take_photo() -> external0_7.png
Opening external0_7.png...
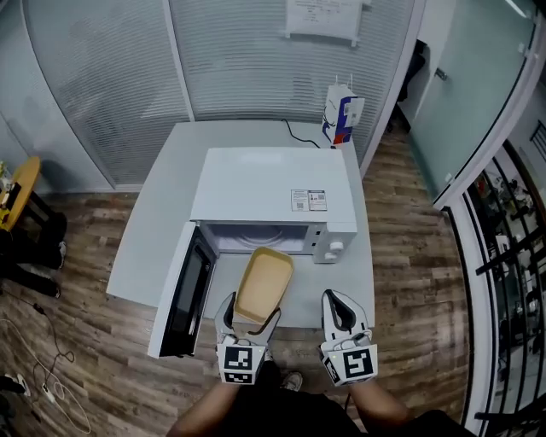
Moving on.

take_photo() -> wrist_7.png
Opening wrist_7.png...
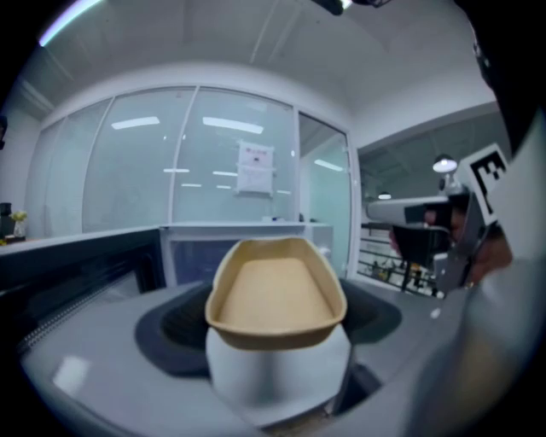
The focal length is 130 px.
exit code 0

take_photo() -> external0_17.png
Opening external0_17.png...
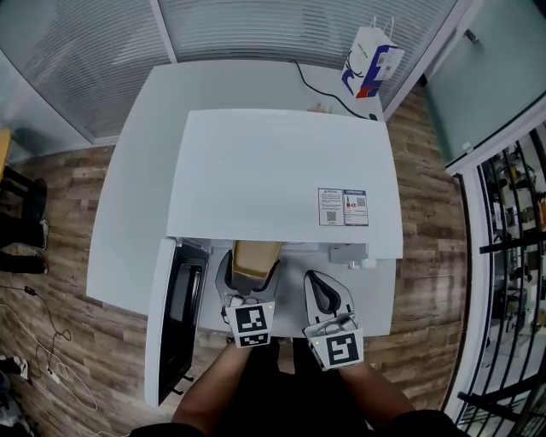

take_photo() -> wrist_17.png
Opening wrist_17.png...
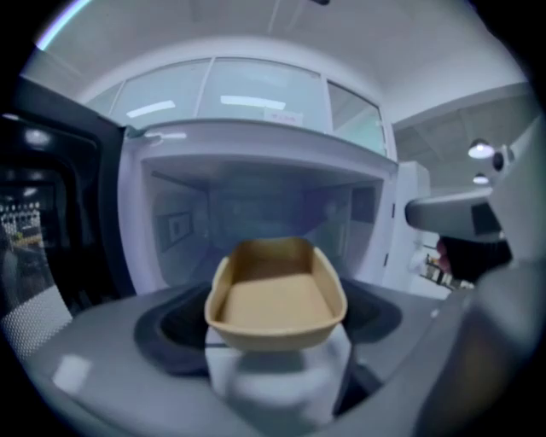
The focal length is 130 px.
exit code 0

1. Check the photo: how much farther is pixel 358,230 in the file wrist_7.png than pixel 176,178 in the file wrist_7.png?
by 74.9 centimeters
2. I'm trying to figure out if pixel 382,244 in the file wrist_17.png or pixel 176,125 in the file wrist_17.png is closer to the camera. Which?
Pretty sure it's pixel 176,125 in the file wrist_17.png.
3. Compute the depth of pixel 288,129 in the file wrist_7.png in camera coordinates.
Estimated at 118.7 centimeters.
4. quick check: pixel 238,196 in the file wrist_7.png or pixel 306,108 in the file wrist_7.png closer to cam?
Pixel 238,196 in the file wrist_7.png is closer to the camera.
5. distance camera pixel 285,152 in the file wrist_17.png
It's 10.4 centimeters away.
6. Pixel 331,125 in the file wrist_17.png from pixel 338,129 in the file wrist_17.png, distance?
approx 54.8 centimeters
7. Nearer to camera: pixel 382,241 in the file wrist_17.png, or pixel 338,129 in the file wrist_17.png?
Pixel 382,241 in the file wrist_17.png is in front.
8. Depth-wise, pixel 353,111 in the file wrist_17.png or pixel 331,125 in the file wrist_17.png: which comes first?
Pixel 331,125 in the file wrist_17.png is nearer the lens.
